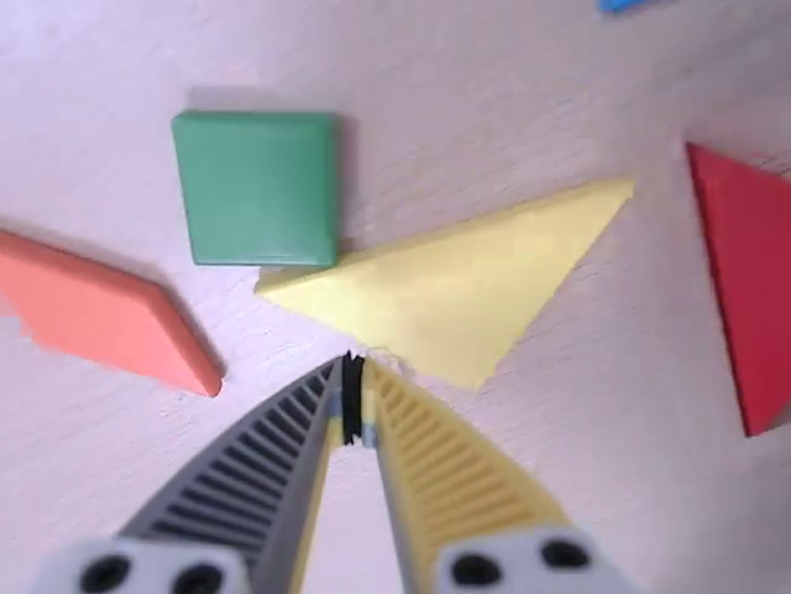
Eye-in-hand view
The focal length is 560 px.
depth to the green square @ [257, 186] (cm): 12.5
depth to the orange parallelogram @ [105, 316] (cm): 13.9
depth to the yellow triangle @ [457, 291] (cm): 14.5
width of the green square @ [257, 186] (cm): 3.5
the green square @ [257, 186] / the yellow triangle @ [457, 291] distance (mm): 56
